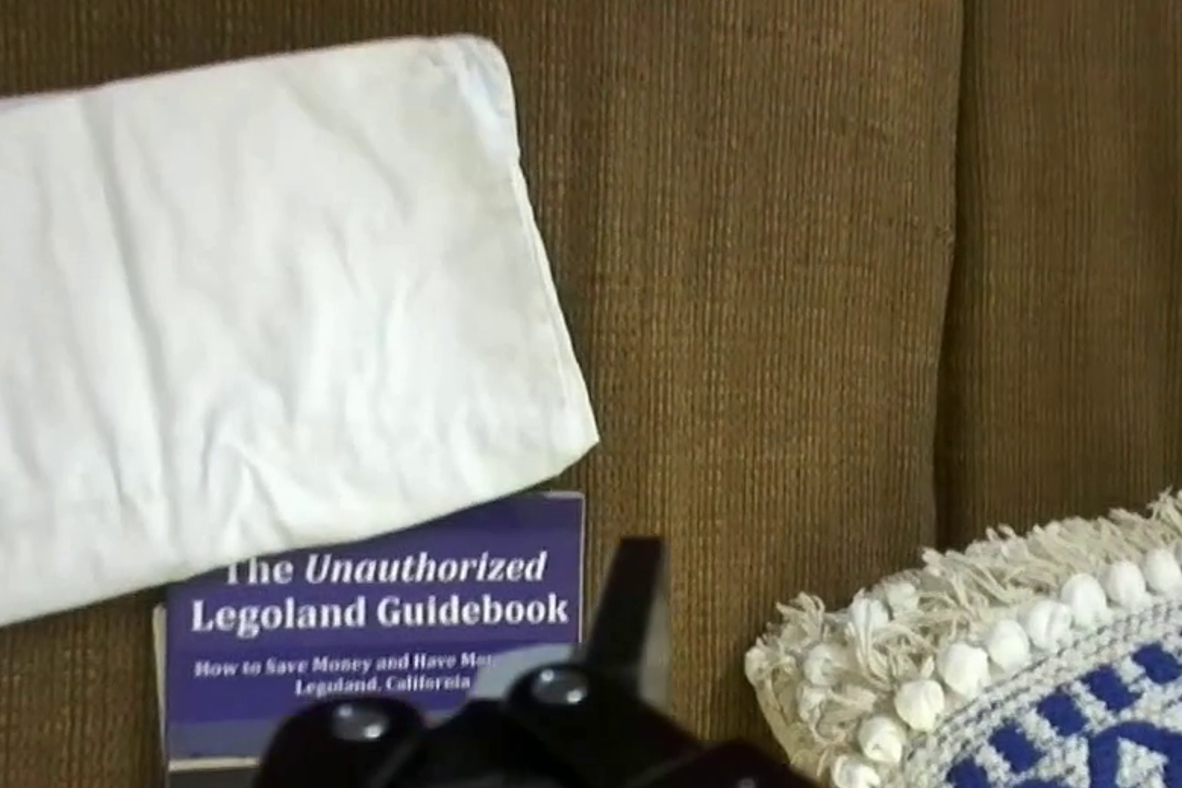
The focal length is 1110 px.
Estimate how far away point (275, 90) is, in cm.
42.4
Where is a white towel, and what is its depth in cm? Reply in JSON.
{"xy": [175, 337], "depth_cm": 41.6}
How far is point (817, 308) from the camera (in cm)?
49.5
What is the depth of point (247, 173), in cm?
42.1
